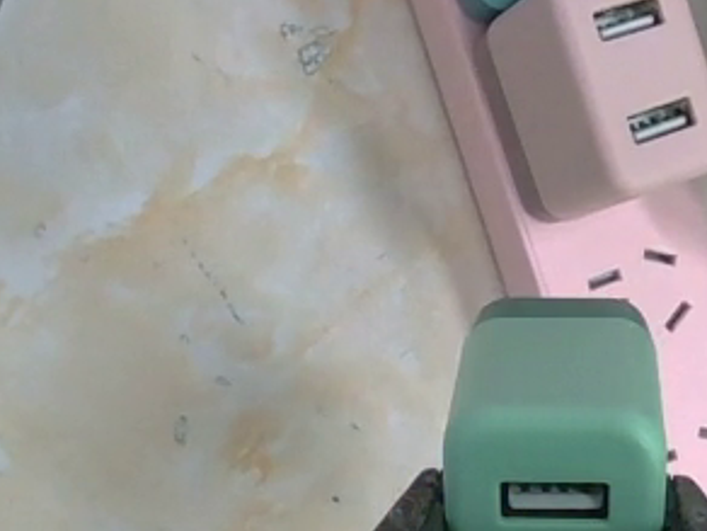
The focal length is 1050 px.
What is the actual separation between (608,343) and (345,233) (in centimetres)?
11.9

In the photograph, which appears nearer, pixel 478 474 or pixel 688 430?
pixel 478 474

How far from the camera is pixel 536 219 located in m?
0.22

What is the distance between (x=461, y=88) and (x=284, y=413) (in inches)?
3.15

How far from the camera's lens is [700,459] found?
22.2cm

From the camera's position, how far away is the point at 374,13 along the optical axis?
24.5 cm

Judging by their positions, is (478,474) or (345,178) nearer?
(478,474)

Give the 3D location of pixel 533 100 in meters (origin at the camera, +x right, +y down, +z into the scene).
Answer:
(0.033, -0.030, 0.192)

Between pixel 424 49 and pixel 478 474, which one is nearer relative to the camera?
pixel 478 474

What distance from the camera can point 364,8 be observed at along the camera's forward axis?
0.24 metres

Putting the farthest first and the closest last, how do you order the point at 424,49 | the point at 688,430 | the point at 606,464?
1. the point at 424,49
2. the point at 688,430
3. the point at 606,464

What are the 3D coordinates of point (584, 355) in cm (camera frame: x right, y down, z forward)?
(2.8, 1.1, 12.4)

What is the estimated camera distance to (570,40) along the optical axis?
0.575 ft

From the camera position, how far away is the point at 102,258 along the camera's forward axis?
23.1 centimetres

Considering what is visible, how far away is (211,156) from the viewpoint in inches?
9.31

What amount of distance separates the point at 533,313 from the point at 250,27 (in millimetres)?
126

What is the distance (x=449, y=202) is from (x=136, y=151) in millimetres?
68

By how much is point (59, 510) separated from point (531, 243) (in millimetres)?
112

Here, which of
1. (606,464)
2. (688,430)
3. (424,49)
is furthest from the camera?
(424,49)

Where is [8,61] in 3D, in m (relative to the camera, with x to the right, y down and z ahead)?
(-0.067, -0.040, 0.231)

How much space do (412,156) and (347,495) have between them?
7.8cm

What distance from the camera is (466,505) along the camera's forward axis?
0.382 ft

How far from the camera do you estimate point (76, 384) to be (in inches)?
9.00
